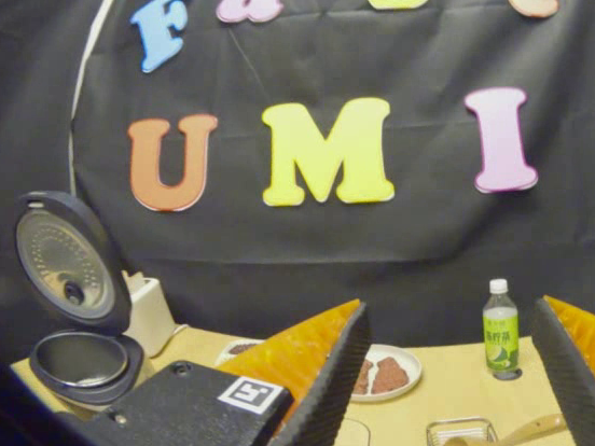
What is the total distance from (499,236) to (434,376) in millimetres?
449

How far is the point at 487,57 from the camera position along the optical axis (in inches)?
28.34

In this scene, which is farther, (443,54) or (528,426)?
(443,54)

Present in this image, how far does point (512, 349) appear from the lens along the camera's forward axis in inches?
19.56

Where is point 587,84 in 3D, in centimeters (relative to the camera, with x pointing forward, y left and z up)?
(60.3, -75.5, 42.4)

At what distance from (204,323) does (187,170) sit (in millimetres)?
503

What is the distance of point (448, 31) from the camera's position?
0.750 meters

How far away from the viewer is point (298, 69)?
0.884m

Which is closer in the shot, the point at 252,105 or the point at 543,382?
the point at 543,382

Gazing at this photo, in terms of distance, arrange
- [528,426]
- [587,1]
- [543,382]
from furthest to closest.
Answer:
1. [587,1]
2. [543,382]
3. [528,426]

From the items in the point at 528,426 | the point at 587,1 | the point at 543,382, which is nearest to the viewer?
the point at 528,426

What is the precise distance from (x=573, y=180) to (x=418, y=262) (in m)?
0.489

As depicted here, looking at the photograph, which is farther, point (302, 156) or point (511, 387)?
point (302, 156)

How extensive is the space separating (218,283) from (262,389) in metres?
0.947

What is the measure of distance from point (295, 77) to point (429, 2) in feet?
1.540

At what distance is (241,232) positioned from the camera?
965 mm

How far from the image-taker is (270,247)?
95.5 cm

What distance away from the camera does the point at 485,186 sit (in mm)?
763

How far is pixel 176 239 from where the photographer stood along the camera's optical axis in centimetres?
99.3

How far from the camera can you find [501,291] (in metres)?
0.510

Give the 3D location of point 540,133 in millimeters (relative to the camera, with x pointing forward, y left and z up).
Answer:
(681, -606, 256)

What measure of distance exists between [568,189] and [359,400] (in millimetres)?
768

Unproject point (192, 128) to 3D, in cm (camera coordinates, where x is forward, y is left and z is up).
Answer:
(94.9, 32.9, 28.2)
